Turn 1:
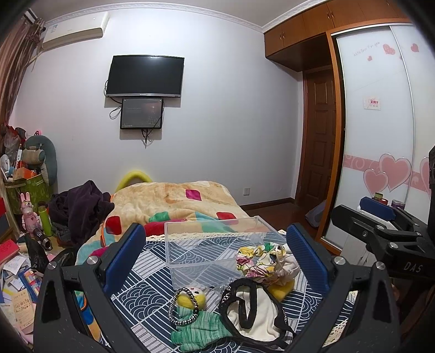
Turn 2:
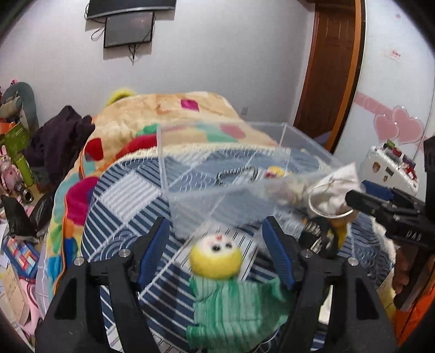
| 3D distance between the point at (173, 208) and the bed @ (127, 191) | 0.120m. |
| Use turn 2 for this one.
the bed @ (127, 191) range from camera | 0.221m. |
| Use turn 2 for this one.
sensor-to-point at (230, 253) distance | 0.133m. |
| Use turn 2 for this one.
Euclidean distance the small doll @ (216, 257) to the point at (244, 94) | 1.866m. |
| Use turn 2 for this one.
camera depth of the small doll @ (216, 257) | 0.128m. |
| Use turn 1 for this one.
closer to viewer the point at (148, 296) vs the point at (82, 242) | The point at (148, 296). |
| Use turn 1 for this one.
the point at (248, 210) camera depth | 2.133m. |
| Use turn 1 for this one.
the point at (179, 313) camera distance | 0.189m. |
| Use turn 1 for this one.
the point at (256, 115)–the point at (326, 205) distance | 1.279m. |
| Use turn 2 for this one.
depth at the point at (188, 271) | 0.149m. |
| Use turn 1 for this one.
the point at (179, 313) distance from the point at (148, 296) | 0.082m. |
